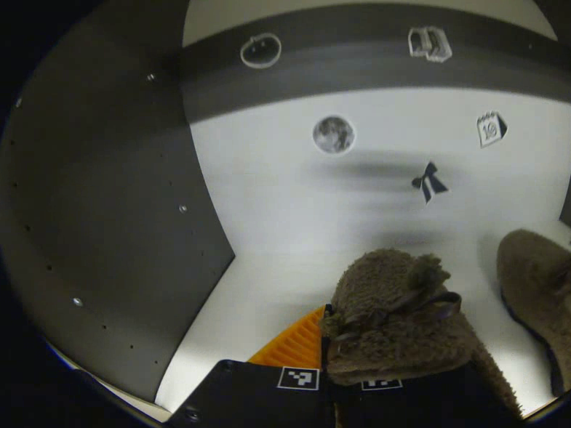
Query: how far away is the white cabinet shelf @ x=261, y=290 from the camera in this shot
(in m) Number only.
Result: 0.246
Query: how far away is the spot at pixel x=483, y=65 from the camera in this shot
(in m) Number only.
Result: 0.103
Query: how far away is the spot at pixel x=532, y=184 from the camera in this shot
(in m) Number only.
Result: 0.146
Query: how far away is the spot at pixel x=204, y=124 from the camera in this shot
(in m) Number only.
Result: 0.220
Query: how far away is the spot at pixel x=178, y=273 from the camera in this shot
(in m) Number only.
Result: 0.206
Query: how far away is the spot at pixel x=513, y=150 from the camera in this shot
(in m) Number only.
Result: 0.138
